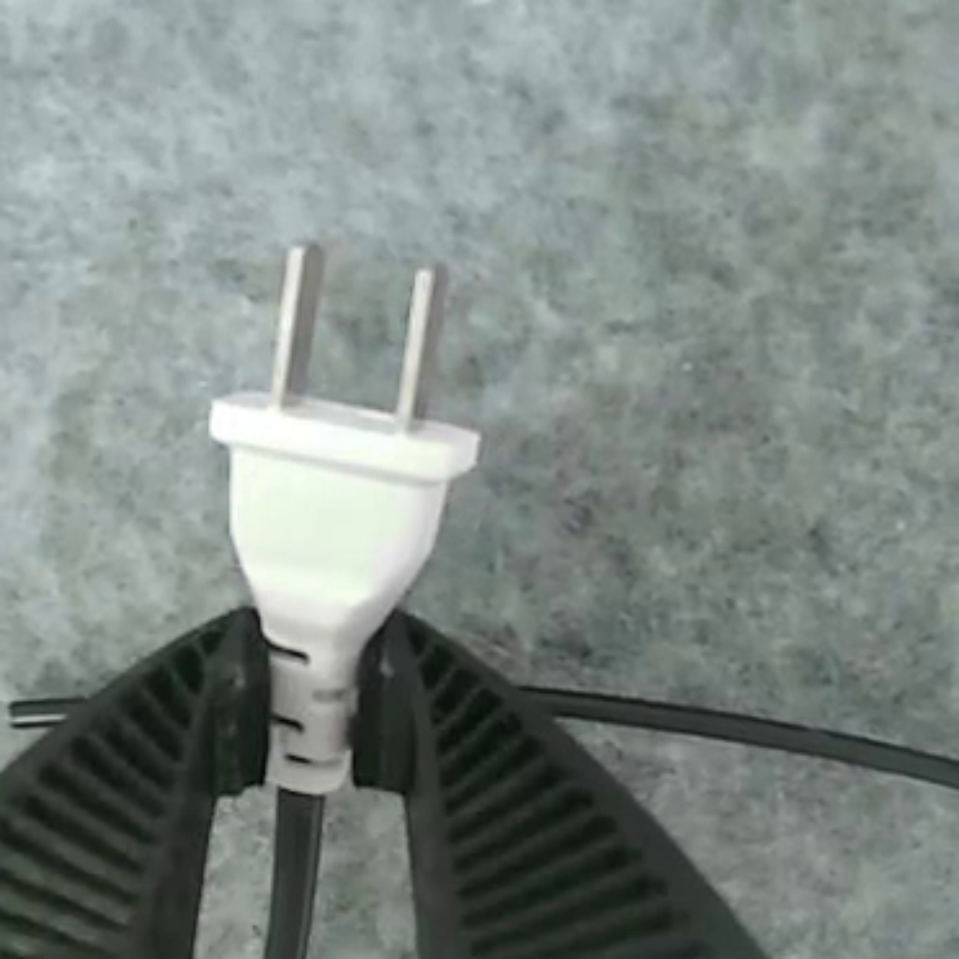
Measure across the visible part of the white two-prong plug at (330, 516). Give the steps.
True size ~ 2.1 cm
Edges: (230, 476), (426, 556)
Apparent size = sqrt((426 - 230)**2 + (556 - 476)**2) = 212 px
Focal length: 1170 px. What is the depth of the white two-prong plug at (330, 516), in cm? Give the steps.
Distance from the camera = focal length * true size / apparent size = 1170 * 2.1 / 212 = 11.6 cm
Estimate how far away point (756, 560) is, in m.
0.14
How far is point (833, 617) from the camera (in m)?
0.14
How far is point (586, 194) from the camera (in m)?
0.14
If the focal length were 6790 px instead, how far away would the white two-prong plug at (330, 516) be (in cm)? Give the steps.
Distance from the camera = focal length * true size / apparent size = 6790 * 2.1 / 212 = 67.3 cm
